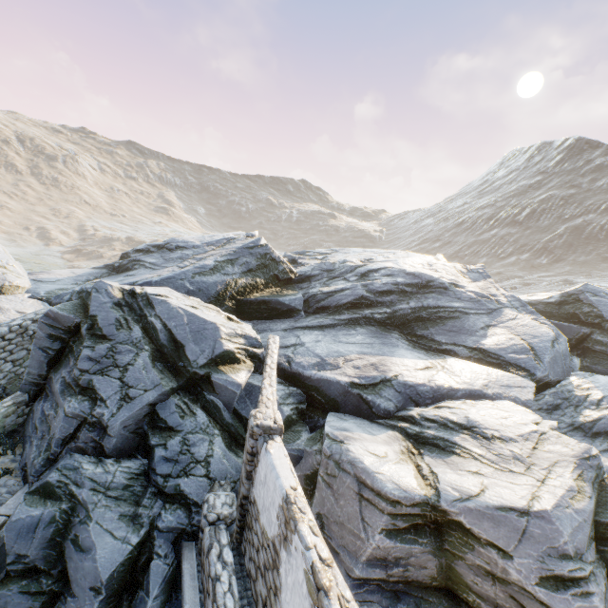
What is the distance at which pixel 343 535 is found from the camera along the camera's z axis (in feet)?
22.8

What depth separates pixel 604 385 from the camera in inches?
518

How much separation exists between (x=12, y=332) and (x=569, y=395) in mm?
21089

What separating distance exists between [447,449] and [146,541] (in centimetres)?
763

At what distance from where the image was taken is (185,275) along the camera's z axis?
1324 centimetres

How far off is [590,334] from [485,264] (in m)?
66.4

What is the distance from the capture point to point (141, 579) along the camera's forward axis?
6672mm

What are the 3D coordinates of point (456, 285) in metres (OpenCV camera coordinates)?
(8.64, -1.05, 17.22)

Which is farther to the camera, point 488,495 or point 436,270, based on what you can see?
point 436,270

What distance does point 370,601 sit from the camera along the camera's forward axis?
6500mm

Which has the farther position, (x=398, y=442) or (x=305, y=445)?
(x=305, y=445)

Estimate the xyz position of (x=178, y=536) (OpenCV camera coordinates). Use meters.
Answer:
(-2.92, 5.39, 7.06)

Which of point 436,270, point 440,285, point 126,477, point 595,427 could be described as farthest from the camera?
point 436,270

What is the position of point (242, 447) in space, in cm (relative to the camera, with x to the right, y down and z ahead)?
(-179, 421, 890)

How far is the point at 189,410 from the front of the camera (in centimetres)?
850

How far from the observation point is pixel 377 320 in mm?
15086

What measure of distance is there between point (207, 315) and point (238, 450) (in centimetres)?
444

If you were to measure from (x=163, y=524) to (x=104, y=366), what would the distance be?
423 cm

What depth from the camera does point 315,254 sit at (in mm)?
22891

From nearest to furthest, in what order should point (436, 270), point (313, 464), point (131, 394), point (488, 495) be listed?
point (488, 495) < point (131, 394) < point (313, 464) < point (436, 270)

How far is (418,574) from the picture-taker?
6.50 meters

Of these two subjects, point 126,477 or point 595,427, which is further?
point 595,427

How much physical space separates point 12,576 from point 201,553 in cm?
393
